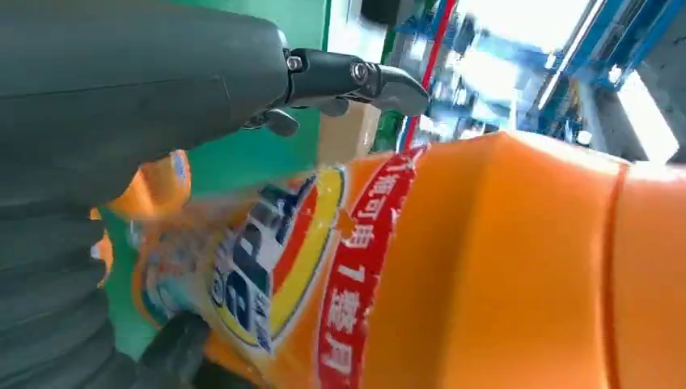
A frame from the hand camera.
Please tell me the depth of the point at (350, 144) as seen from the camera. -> It's 0.929 metres away.
